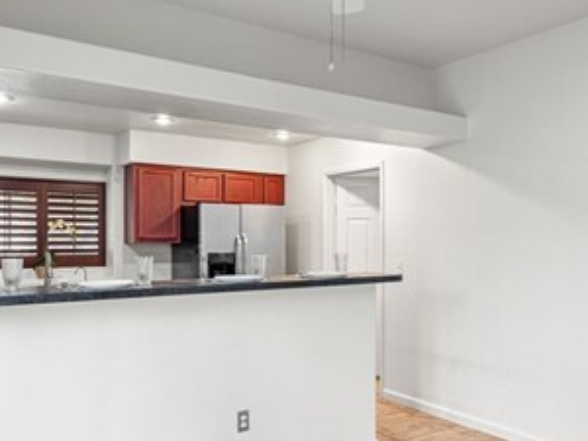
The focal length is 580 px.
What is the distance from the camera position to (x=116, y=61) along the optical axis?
290 cm

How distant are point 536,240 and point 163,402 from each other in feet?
8.22

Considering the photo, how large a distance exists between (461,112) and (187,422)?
2.91 meters

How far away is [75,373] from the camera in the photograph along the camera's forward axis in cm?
267

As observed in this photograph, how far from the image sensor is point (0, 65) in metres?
2.63

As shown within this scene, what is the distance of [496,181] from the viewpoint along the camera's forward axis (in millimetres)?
3987

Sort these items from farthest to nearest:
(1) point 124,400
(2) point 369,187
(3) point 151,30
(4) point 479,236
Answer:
1. (2) point 369,187
2. (4) point 479,236
3. (3) point 151,30
4. (1) point 124,400

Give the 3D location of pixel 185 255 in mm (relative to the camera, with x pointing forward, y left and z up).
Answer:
(6067, 1118, -380)

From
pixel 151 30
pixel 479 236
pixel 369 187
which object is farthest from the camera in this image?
pixel 369 187

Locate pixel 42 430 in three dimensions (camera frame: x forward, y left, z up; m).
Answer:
(2.59, 1.11, -0.94)

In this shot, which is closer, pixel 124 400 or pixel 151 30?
pixel 124 400

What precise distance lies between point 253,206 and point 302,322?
2.84m

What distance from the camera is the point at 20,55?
105 inches

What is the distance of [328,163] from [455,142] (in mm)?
1833

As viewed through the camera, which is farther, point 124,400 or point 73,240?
point 73,240

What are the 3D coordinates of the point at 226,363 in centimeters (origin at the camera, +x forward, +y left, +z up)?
(308, 36, -77)

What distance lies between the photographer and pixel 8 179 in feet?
19.1

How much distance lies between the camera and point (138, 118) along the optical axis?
17.4 ft

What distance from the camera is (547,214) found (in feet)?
11.9

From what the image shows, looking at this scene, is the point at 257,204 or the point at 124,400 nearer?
the point at 124,400

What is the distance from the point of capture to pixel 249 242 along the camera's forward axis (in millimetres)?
5962

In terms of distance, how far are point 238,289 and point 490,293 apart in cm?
194

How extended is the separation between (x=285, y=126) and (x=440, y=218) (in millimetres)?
1490
